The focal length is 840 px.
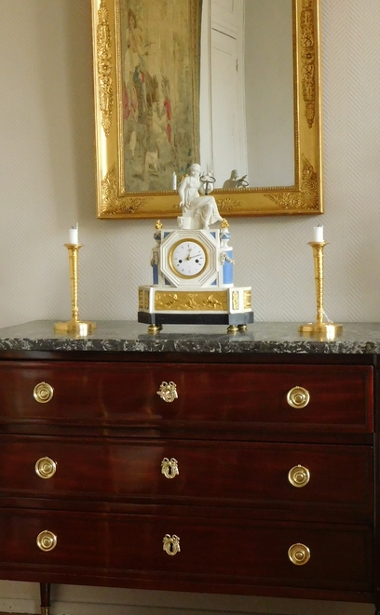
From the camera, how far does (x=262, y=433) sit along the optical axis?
2362 millimetres

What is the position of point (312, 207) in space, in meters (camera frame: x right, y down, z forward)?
(0.41, -0.34, 2.84)

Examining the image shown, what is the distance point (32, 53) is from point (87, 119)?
12.5 inches

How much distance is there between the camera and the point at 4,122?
3.09m

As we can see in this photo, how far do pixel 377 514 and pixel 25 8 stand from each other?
2.12 m

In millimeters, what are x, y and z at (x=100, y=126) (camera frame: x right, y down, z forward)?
(-316, -639, 2963)

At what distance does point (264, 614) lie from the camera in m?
2.93

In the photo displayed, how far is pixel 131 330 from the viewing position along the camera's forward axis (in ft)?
8.75

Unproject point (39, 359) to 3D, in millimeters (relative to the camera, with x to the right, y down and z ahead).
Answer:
(-442, 153, 2487)

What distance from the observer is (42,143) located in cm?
307

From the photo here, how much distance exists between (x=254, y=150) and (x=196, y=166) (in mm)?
256

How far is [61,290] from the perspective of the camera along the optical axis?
122 inches

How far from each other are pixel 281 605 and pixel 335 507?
77 centimetres

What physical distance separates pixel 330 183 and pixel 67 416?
3.87 ft

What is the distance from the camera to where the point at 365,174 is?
2.83m

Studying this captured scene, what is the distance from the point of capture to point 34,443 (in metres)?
2.51

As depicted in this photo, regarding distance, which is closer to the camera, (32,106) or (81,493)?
(81,493)

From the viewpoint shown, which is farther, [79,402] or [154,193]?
[154,193]

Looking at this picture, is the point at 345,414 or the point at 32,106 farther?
the point at 32,106

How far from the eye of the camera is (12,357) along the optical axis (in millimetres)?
2506

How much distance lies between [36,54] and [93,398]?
1.35m
